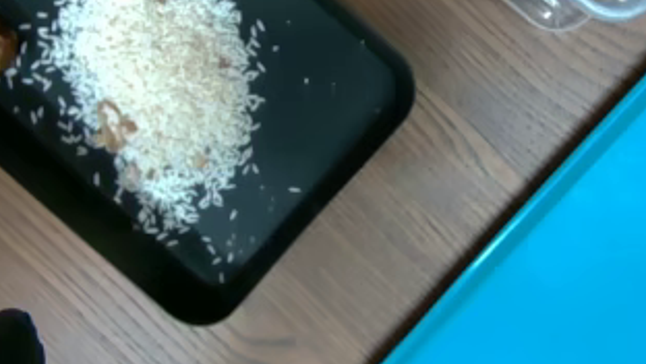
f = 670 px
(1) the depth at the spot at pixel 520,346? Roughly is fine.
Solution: 40 cm
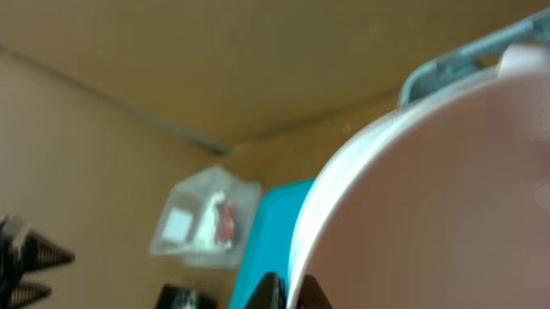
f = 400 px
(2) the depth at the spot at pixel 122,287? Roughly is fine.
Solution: 106 cm
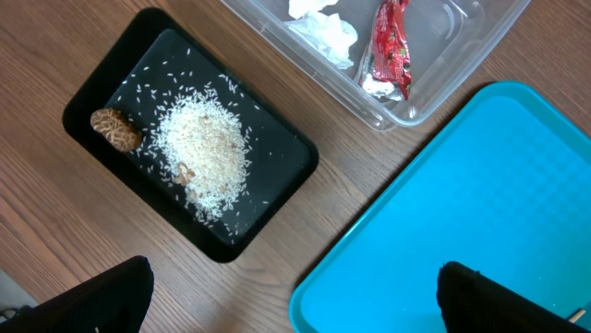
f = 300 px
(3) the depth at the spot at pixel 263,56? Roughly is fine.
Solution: 37 cm
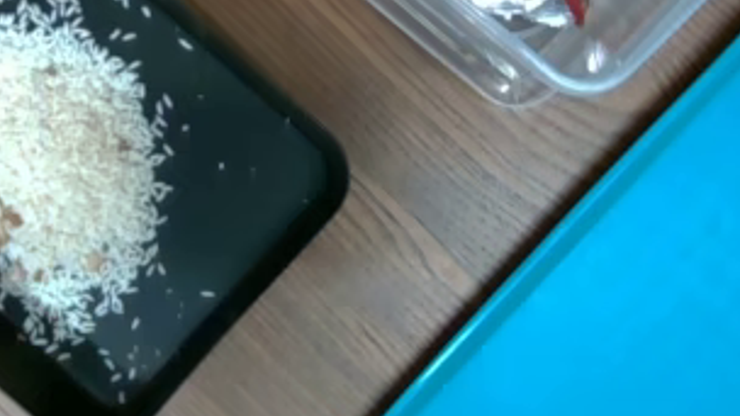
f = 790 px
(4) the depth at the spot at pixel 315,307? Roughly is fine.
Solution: 39 cm
